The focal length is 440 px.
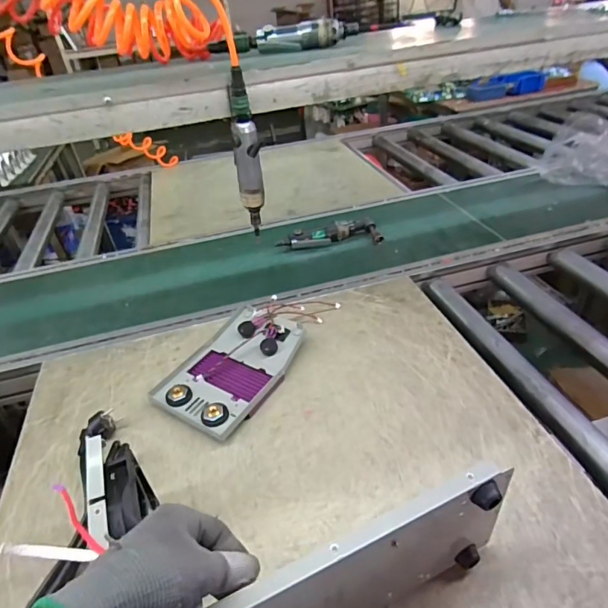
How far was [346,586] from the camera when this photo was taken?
0.437 meters

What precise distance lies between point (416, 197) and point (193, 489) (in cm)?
94.6

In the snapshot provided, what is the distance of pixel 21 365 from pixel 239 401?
440 mm

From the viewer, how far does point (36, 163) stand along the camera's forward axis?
71.26 inches

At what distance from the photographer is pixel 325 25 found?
762mm

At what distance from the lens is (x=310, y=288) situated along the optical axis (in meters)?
0.895

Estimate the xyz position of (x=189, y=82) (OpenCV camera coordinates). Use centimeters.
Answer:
(-16.5, -31.9, 63.4)

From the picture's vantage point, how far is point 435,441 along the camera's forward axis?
576 millimetres

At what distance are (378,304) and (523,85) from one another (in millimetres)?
1648

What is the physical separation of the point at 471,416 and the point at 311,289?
404 mm

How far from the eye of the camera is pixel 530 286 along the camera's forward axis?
2.848 feet

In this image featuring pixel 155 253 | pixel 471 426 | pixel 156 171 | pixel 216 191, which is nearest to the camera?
pixel 471 426

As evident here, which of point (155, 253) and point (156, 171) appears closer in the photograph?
point (155, 253)

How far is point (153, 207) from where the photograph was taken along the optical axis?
51.52 inches

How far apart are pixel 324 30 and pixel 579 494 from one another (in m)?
0.791

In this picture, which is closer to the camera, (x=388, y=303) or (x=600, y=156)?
(x=388, y=303)

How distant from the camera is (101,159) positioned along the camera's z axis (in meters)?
2.492

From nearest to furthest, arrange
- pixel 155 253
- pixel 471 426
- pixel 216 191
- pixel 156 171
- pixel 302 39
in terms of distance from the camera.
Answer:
pixel 471 426 < pixel 302 39 < pixel 155 253 < pixel 216 191 < pixel 156 171

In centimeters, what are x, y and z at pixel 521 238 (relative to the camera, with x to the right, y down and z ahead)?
(48.0, -14.4, 97.2)

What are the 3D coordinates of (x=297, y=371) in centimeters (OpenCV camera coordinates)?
(-1.0, 10.8, 70.2)

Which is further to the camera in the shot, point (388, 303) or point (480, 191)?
point (480, 191)

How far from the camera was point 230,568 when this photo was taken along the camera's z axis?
1.045ft

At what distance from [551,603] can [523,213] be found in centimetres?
88.5
